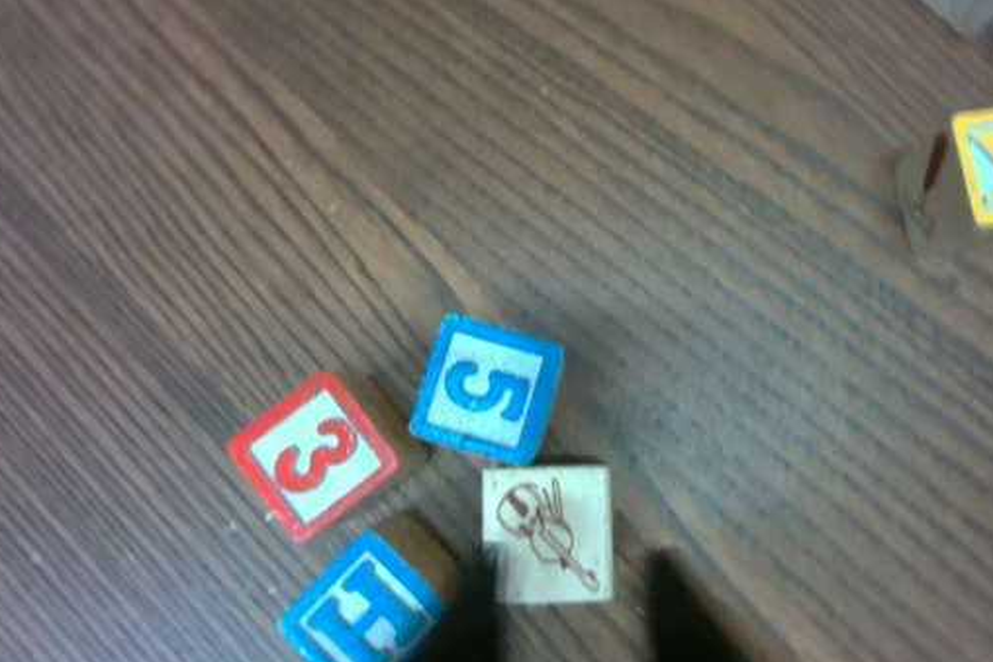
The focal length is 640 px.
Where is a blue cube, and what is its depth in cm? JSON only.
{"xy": [494, 367], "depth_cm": 14.9}
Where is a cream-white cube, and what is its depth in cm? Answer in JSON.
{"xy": [547, 502], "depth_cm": 14.5}
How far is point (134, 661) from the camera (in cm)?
16.6
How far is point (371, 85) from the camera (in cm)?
18.7
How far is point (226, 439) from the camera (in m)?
0.17
